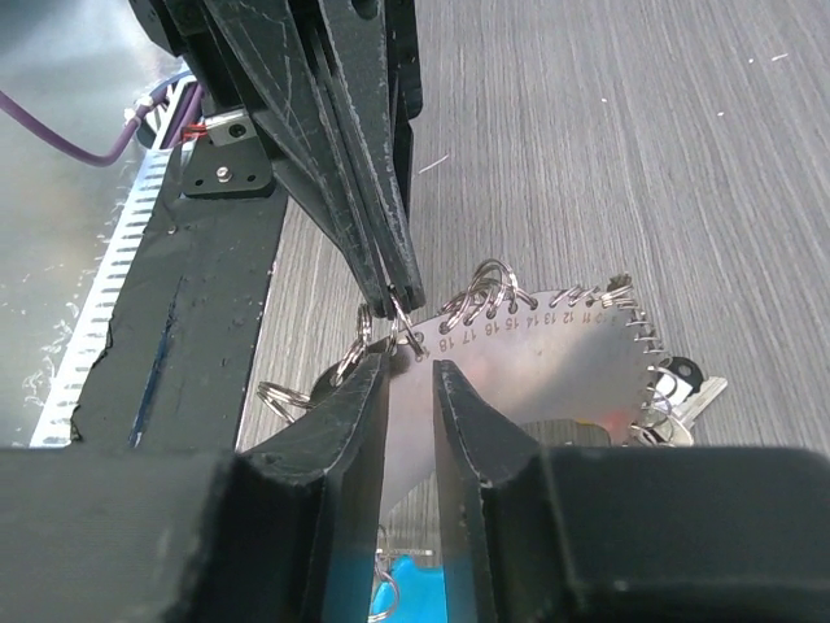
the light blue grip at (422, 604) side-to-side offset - 0.2 inches to the right
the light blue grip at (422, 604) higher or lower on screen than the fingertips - lower
